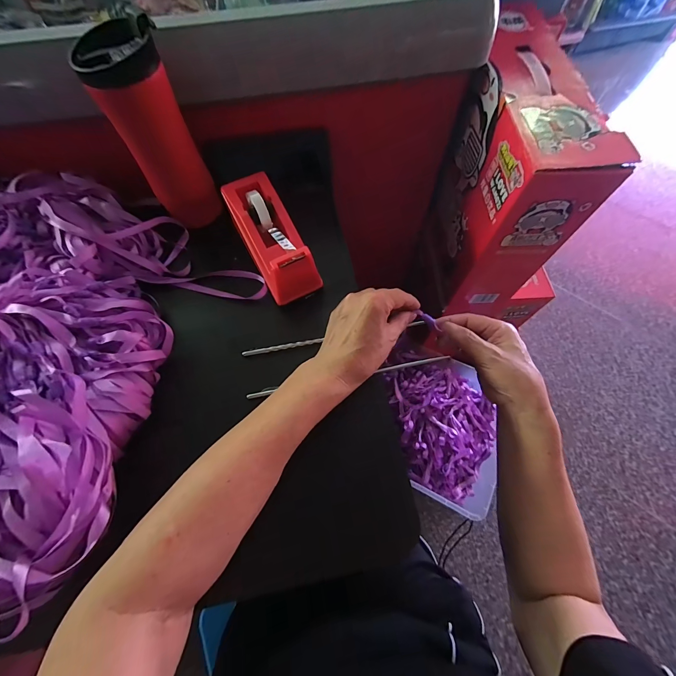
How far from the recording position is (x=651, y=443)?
1067 millimetres

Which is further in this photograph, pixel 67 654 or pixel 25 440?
pixel 25 440

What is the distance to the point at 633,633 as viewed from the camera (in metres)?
0.87

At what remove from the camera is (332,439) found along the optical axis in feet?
1.68

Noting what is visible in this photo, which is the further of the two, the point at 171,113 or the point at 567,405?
the point at 567,405

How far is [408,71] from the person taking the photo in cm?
45.3

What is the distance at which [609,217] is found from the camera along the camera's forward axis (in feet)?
4.82

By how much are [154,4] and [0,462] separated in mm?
957

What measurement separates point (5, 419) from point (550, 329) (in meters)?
1.49

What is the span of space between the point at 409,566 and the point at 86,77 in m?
0.68

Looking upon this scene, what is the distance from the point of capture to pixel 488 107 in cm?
38.7

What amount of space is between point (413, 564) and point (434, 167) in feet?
2.02

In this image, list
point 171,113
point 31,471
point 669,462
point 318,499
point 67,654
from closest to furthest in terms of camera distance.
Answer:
point 67,654, point 31,471, point 171,113, point 318,499, point 669,462

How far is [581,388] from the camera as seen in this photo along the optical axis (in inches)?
44.61

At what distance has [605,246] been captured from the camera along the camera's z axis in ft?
4.65

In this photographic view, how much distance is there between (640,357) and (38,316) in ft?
5.72

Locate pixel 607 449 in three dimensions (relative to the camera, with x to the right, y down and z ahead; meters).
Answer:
(0.921, 0.380, 1.052)

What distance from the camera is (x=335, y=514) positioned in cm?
47.4

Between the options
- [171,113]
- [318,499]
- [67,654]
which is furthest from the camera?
[318,499]

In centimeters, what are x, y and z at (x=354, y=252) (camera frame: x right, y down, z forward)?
(3.0, -15.4, 55.5)

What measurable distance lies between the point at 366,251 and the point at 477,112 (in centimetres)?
24.7

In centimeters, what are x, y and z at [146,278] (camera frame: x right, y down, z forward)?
(-23.8, -7.5, 38.2)

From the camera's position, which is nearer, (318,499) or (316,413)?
(316,413)
